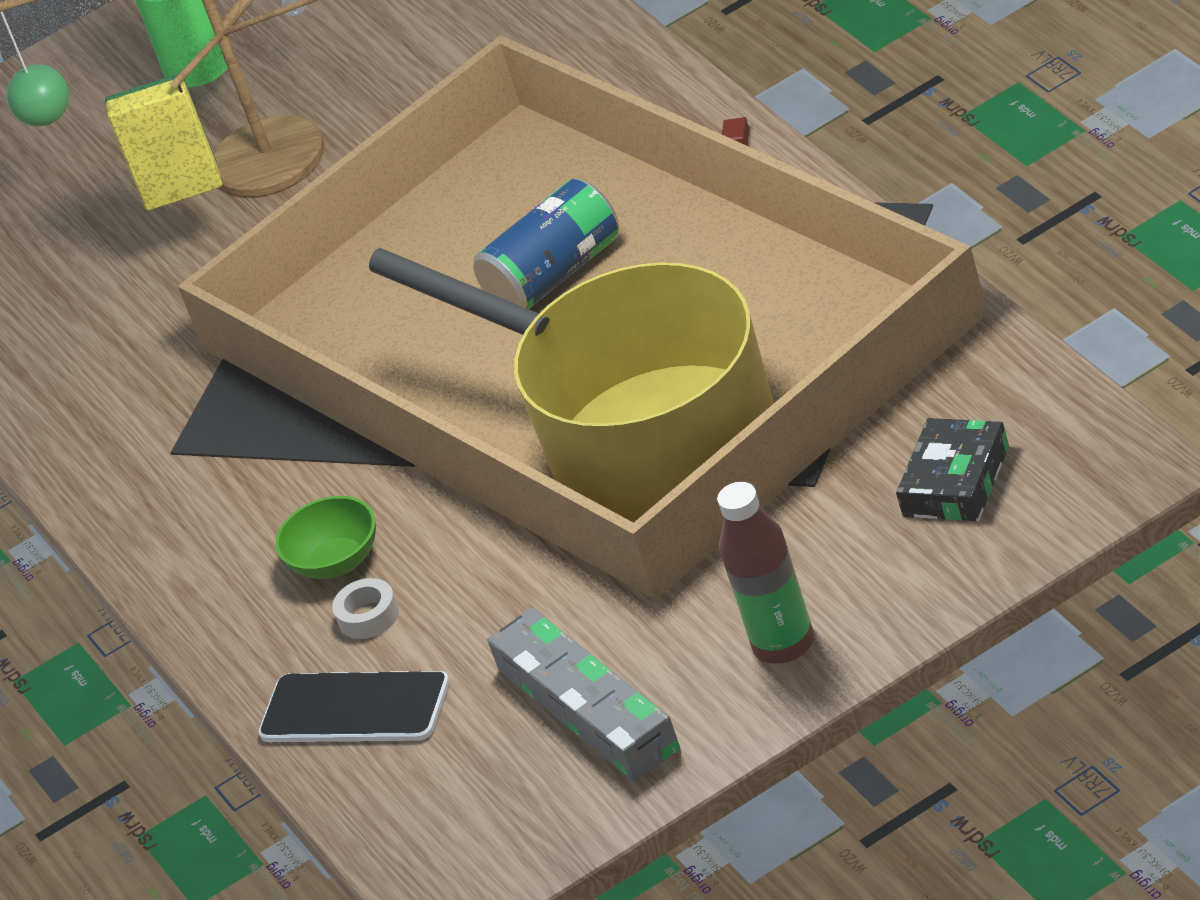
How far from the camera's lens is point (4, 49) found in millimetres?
5749

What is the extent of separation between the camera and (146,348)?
4129mm

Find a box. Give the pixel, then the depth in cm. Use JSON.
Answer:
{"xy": [584, 694], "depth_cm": 359.7}

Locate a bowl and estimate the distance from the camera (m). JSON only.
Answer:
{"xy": [327, 537], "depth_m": 3.864}

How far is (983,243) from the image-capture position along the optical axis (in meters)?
5.309

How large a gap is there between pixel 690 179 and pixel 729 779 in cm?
74.4

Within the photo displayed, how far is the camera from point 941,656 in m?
3.586

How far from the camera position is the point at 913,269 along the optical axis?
3.898 metres

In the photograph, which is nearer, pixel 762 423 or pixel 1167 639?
pixel 762 423

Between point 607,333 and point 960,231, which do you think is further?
point 960,231

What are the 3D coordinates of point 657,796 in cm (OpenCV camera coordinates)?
(4.4, 26.7, 354.7)

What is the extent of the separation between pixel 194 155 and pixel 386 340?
0.835 feet

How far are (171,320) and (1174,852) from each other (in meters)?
1.152

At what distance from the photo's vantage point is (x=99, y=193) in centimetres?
432.3

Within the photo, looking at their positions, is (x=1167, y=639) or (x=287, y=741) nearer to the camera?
(x=287, y=741)

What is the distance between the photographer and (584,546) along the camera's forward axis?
12.306 ft

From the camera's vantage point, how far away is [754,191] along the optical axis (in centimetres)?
402.1

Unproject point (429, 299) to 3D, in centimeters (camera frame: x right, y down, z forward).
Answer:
(-15.1, -13.3, 407.2)

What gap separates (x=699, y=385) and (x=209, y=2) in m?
0.628
